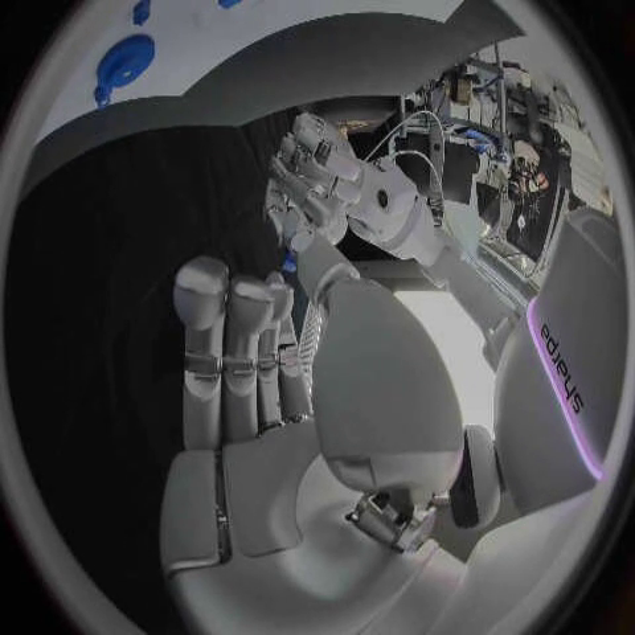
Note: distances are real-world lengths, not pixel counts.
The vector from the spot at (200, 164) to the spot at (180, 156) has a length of 0.14 meters.
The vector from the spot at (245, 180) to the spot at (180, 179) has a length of 0.63 meters.
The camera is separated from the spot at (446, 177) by 0.79 meters.
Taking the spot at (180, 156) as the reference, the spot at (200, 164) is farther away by 0.13 meters.
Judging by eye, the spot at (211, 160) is 0.73 meters from the camera.
